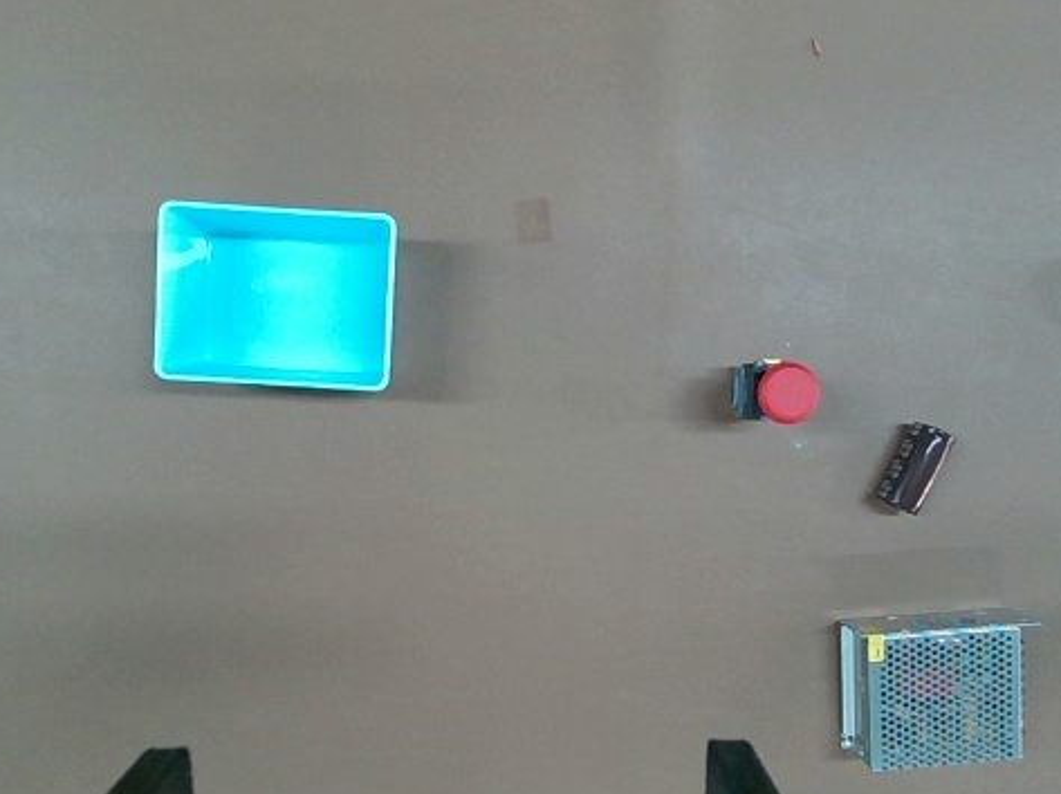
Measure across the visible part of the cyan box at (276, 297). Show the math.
Real size ≈ 15.3 cm
Edge pixels: (156, 290), (393, 304)
Apparent size = √((393 − 156)² + (304 − 290)²) = 237 px
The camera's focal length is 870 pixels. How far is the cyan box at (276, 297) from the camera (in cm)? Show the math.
Distance from the camera = focal length × real size / apparent size = 870 × 15.3 / 237 = 56.2 cm
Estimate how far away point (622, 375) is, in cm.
61.1
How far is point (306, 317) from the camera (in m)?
0.599
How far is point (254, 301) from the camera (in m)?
0.597
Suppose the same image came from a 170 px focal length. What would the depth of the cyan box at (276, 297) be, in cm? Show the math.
Distance from the camera = focal length × real size / apparent size = 170 × 15.3 / 237 = 11.0 cm
